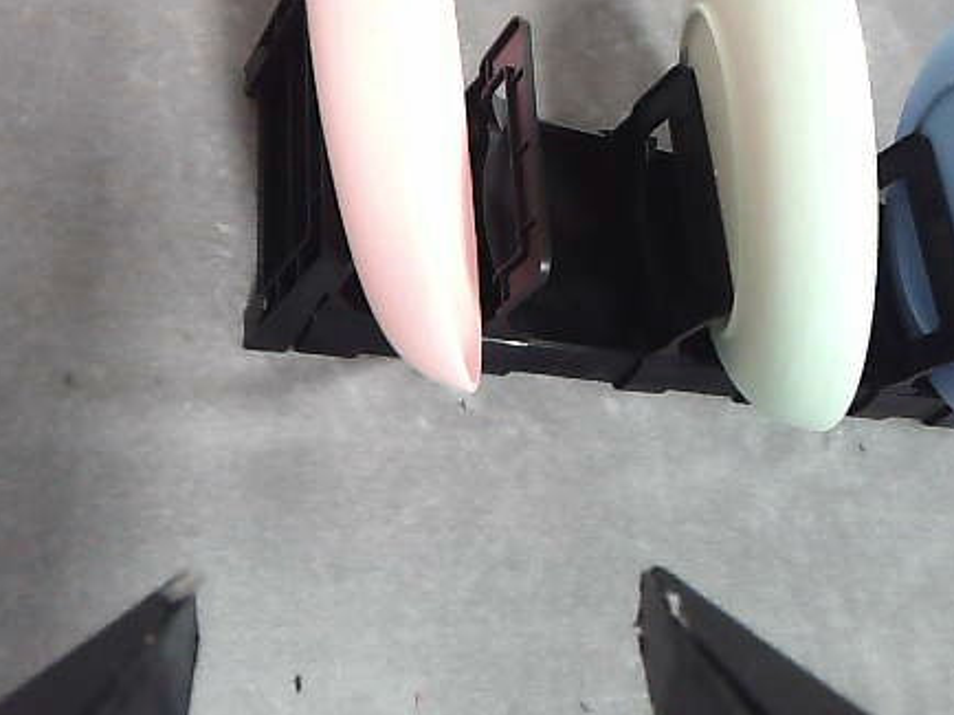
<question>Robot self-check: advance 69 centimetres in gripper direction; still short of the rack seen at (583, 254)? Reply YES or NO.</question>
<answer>NO</answer>
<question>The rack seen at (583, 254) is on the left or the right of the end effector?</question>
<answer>right</answer>
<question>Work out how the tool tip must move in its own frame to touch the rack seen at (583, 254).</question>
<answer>right: 6.9 centimetres, down: 3.6 centimetres and forward: 31.8 centimetres</answer>
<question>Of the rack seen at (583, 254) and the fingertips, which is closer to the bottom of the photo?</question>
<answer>the fingertips</answer>
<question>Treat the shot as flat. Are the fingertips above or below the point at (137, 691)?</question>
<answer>above</answer>
